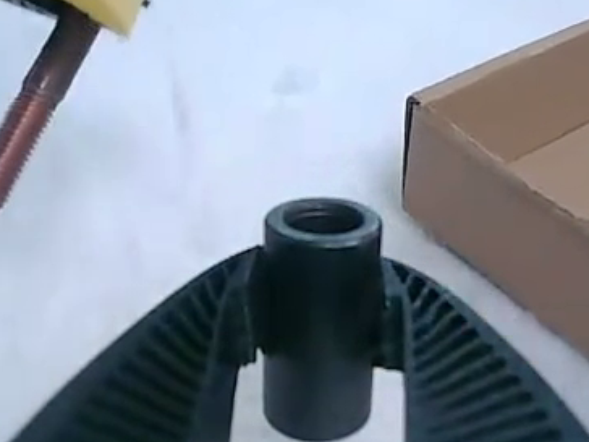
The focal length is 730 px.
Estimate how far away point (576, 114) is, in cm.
28.1
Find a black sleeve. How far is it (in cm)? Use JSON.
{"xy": [321, 324], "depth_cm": 11.9}
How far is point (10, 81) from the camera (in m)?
0.33
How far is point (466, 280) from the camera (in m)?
0.23
